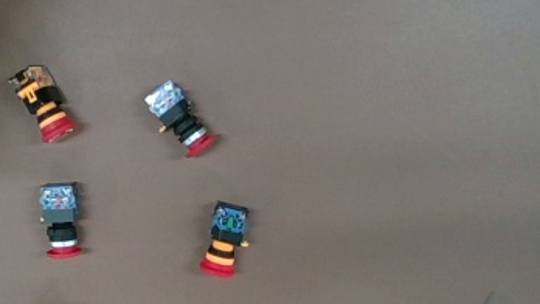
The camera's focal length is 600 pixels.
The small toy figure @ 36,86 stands 0.031 m high.
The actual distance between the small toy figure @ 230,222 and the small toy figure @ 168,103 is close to 0.139 m.
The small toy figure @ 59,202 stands 0.024 m high.
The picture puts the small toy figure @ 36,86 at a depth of 0.610 m.
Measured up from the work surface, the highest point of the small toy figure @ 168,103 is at 0.029 m.
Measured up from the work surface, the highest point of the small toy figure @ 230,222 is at 0.031 m.
